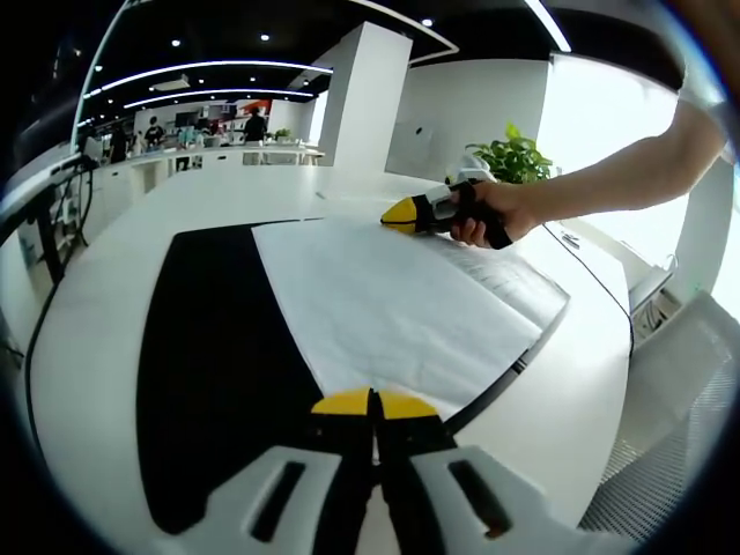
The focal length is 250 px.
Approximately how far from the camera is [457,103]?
252.2 centimetres

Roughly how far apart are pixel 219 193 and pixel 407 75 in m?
4.31

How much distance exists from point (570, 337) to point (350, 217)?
33.5cm

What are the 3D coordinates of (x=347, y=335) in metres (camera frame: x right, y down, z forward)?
(-0.017, 0.038, 0.157)

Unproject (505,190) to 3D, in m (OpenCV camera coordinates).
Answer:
(0.180, -0.119, 0.281)

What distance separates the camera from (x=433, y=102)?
9.256 feet

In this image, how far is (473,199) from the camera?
0.986 ft

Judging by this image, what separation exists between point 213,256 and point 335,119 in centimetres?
290.7

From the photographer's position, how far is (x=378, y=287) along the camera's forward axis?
0.692ft

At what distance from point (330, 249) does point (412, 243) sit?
104mm

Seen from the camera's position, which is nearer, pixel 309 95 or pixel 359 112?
pixel 359 112

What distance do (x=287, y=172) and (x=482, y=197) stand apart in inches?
25.41

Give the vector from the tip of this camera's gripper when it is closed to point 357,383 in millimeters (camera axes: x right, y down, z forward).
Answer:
(-12, 0, 11)

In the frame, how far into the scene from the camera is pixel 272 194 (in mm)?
450

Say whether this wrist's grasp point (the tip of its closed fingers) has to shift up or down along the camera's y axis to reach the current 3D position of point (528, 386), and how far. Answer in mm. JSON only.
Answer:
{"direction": "down", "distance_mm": 22}

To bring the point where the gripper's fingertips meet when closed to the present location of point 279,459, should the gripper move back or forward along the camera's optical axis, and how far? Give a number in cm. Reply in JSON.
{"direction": "back", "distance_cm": 6.4}

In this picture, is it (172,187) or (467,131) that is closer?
(172,187)

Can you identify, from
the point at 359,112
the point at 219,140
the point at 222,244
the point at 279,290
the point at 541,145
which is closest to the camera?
the point at 279,290

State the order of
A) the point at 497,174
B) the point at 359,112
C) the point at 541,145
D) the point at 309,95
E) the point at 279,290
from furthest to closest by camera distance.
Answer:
the point at 309,95, the point at 359,112, the point at 541,145, the point at 497,174, the point at 279,290

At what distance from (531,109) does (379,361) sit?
3066mm

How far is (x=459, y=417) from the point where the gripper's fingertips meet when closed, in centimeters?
5.1

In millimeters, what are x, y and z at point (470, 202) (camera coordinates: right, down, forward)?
(132, -102, 303)

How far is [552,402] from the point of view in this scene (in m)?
0.13

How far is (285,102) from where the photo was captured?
5.27m

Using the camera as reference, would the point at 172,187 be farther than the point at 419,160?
No

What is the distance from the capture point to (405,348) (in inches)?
6.11

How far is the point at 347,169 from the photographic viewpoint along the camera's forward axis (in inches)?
39.51
